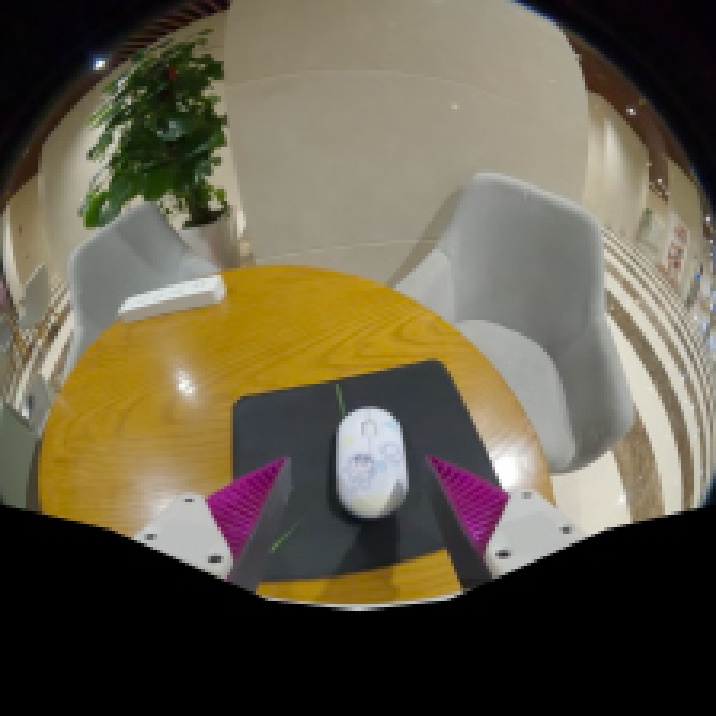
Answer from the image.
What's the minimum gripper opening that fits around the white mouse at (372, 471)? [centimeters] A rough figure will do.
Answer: Approximately 6 centimeters
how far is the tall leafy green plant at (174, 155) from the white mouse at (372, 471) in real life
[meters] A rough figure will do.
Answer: Approximately 1.57 meters
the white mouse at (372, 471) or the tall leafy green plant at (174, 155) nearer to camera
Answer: The white mouse
